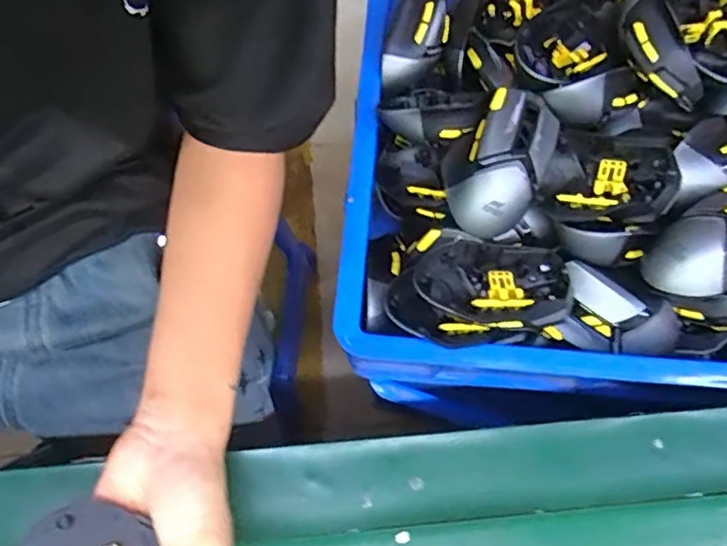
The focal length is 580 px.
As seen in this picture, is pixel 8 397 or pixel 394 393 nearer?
pixel 8 397

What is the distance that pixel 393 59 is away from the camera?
1.653ft

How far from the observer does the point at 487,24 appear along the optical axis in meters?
0.520

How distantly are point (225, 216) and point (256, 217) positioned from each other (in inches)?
0.77

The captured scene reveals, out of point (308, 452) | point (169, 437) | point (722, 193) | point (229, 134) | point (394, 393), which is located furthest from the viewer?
point (394, 393)

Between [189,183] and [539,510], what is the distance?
311 mm

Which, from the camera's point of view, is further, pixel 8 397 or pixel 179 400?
pixel 8 397

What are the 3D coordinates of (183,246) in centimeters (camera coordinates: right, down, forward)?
(-11.8, -1.7, 38.6)

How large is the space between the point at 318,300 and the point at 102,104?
0.817 meters

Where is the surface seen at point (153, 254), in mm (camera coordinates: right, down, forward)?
(-152, -13, 428)

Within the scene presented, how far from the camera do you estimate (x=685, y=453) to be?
0.352 m

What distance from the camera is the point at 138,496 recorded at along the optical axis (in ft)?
0.988

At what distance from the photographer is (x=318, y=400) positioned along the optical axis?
1.069m

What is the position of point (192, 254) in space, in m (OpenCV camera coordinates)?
(-0.110, -0.012, 0.379)

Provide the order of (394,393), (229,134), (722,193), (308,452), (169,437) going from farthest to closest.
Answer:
(394,393), (722,193), (229,134), (308,452), (169,437)

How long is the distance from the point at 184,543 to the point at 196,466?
3.8 cm

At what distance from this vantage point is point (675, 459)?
35.1 cm

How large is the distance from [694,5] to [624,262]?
0.780 feet

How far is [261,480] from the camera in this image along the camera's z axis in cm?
34.1

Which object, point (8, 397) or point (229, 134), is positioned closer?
point (229, 134)

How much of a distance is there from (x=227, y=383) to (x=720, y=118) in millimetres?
426

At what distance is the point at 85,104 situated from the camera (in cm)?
34.1

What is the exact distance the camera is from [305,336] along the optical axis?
111.8 cm
